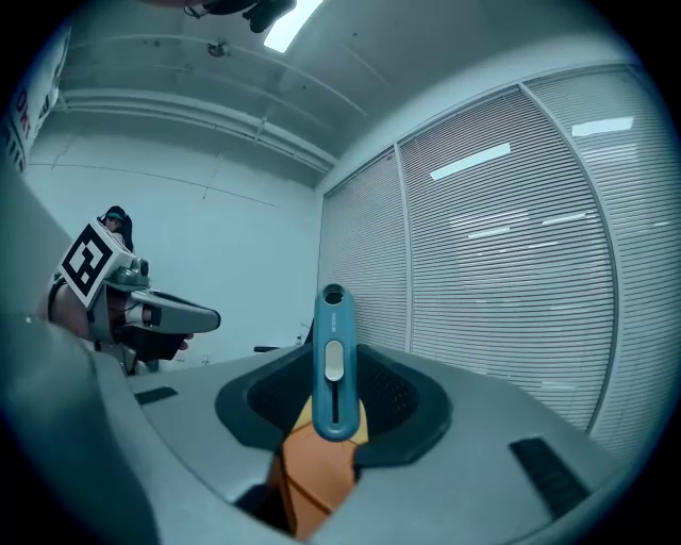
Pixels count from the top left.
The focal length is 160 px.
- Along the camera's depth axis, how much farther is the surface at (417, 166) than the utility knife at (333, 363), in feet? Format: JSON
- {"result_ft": 3}
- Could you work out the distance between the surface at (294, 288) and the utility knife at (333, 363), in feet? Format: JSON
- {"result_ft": 6}
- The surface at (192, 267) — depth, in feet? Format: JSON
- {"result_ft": 4}
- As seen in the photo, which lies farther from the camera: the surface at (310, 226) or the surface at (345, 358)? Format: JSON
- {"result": "surface at (310, 226)"}
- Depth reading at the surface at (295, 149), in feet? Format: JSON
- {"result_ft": 5}
